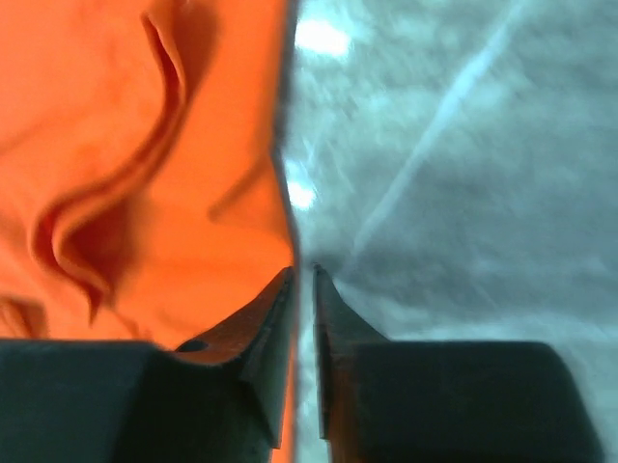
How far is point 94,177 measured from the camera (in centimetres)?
15.1

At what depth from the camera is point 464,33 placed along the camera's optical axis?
109mm

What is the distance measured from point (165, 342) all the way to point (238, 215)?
86 mm

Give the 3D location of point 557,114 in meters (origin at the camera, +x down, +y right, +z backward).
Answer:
(-0.034, 0.072, -0.112)

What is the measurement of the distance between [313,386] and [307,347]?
0.96 inches

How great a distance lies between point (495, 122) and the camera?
117 millimetres

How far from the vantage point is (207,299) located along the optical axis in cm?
17.2

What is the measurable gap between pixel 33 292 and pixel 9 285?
0.044ft

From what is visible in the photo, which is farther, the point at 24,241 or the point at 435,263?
the point at 24,241

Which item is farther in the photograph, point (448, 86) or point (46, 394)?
point (448, 86)

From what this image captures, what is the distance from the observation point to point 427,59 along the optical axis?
11.5cm

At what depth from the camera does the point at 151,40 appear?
12.7cm

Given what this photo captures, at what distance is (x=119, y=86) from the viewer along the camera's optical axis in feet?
0.458

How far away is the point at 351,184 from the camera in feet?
0.453

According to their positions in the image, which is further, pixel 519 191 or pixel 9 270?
pixel 9 270

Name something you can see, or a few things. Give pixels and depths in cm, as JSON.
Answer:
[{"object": "t-shirt", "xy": [126, 154], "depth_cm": 14.6}]

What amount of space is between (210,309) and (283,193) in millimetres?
67

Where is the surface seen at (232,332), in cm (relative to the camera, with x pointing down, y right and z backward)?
(2.3, -1.9, -8.5)
